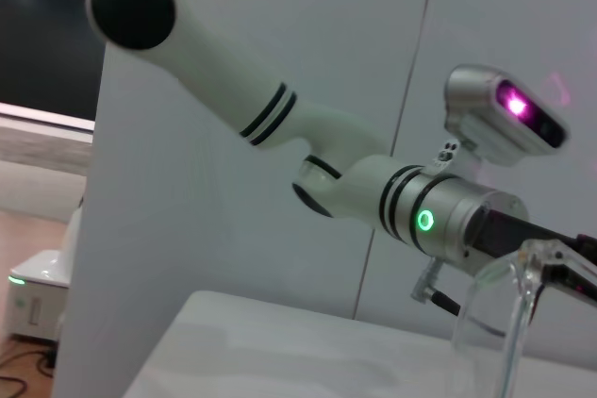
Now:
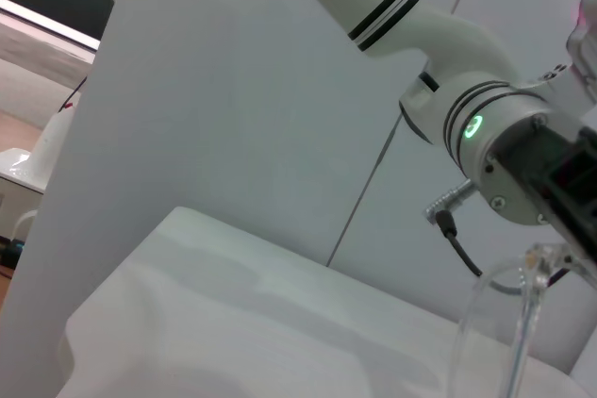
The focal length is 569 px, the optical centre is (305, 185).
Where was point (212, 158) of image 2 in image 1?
[218, 237]
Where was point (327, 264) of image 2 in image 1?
[352, 317]
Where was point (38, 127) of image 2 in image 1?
[63, 222]
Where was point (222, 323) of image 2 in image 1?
out of view
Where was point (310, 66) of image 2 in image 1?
hidden
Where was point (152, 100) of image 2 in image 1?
[150, 194]
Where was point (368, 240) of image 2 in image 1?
[387, 285]
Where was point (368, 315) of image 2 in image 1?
[400, 365]
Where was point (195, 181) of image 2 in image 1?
[206, 262]
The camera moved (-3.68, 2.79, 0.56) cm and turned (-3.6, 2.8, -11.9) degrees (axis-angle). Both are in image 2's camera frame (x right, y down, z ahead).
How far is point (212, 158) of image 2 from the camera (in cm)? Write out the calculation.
In image 1: (218, 237)
Lens distortion: small
Without the rotation = (218, 237) rotated by (3.6, -2.8, 11.9) degrees = (185, 180)
Parallax in x = 185 - 212 = -27 px
Pixels from centre = 185 - 305 = -120 px
Depth = (focal length × move right - pixels from centre × move ahead) / parallax = (569 × (-3.68) - (-120) × 0.56) / (-27) = (-2093.92 - (-67.2)) / (-27) = -2026.72 / (-27) = 75.1 cm
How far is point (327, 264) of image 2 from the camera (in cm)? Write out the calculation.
In image 1: (352, 317)
Lens distortion: small
Without the rotation = (352, 317) rotated by (3.6, -2.8, 11.9) degrees = (300, 284)
Parallax in x = 300 - 327 = -27 px
Pixels from centre = 300 - 305 = -5 px
Depth = (focal length × move right - pixels from centre × move ahead) / parallax = (569 × (-3.68) - (-5) × 0.56) / (-27) = (-2093.92 - (-2.8)) / (-27) = -2091.12 / (-27) = 77.4 cm
